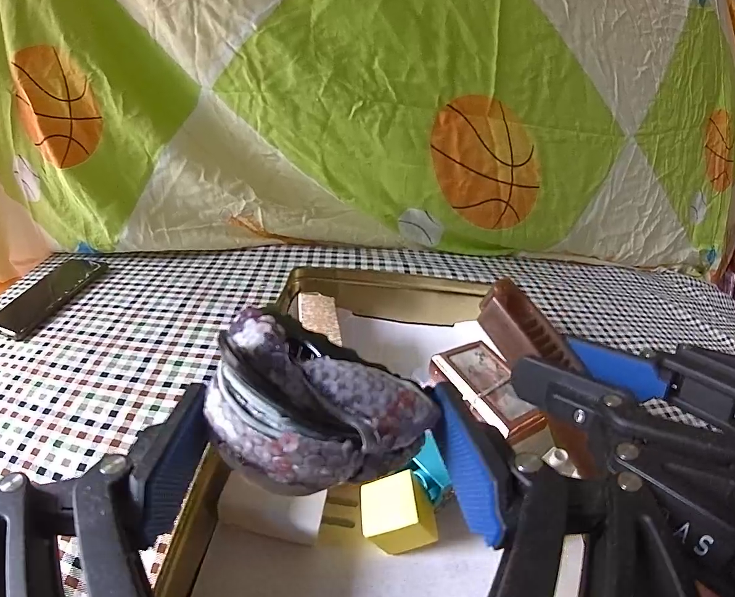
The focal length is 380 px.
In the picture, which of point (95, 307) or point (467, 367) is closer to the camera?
point (467, 367)

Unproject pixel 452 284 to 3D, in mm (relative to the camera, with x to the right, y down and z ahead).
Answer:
(72, -11, 315)

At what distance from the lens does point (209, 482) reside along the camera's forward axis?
14.1 centimetres

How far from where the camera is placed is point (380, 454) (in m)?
0.092

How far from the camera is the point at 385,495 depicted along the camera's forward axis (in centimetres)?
15.0

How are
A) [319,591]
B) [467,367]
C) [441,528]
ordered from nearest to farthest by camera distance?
[319,591] → [441,528] → [467,367]

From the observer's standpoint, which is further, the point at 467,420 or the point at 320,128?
the point at 320,128

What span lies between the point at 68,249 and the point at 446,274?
1.609 feet

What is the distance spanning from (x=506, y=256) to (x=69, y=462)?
53.7 centimetres

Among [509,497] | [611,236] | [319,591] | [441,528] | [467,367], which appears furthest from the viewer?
[611,236]

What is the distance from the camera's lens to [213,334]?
0.968ft

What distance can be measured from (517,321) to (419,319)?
18.0 centimetres

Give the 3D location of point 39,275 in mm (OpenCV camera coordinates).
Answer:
(-411, -28, 343)

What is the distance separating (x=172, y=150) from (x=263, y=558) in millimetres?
399

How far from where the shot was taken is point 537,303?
0.402 m

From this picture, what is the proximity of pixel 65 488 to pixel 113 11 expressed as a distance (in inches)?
18.25

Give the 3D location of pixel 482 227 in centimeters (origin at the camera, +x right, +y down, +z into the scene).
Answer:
(14.6, -8.8, 45.3)

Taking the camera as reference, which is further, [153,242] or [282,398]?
[153,242]

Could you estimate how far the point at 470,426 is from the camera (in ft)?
0.305

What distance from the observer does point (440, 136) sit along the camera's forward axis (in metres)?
0.384

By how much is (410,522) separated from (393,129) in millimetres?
362

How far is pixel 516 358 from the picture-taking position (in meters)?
0.151

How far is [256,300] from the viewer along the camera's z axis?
1.149ft
